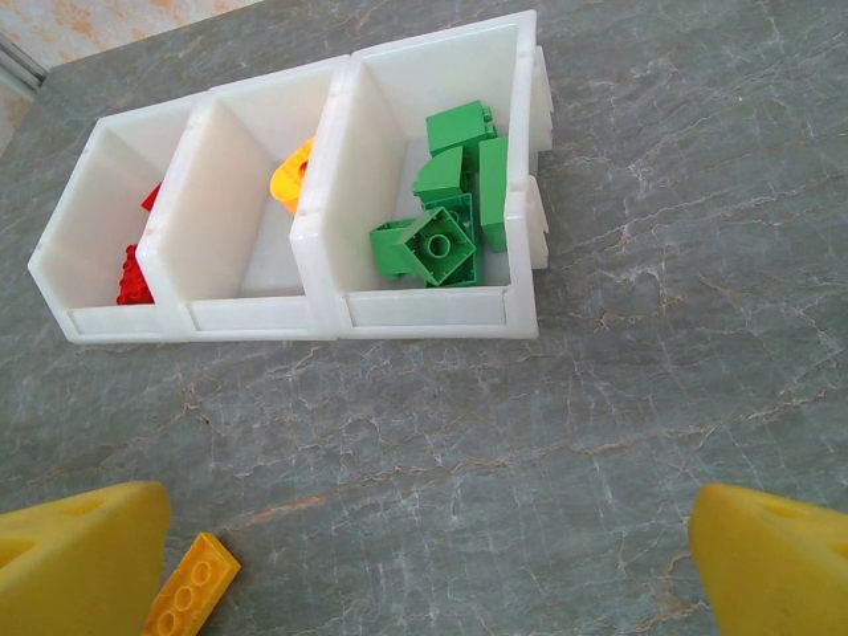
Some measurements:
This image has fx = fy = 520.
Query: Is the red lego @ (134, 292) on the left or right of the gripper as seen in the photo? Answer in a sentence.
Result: To reach the red lego @ (134, 292), the hand has to go left.
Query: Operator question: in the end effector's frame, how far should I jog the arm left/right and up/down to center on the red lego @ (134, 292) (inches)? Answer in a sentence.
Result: The sideways and vertical offset from the gripper's axis to the red lego @ (134, 292) is 9.2 in to the left and 3.6 in down.
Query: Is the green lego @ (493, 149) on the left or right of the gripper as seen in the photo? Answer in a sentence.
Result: To reach the green lego @ (493, 149), the hand has to go right.
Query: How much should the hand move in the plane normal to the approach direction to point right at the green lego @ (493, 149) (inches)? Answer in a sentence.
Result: To line the gripper up with the green lego @ (493, 149) in its own frame, it should move 1.5 in to the right and 1.0 in up.
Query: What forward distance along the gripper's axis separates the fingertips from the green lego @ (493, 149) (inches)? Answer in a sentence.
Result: The along-axis distance from the fingertips to the green lego @ (493, 149) works out to 10.3 in.
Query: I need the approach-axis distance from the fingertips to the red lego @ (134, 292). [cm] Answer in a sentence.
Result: Along the tool axis, the red lego @ (134, 292) sits beyond the tool tip by 30.5 cm.
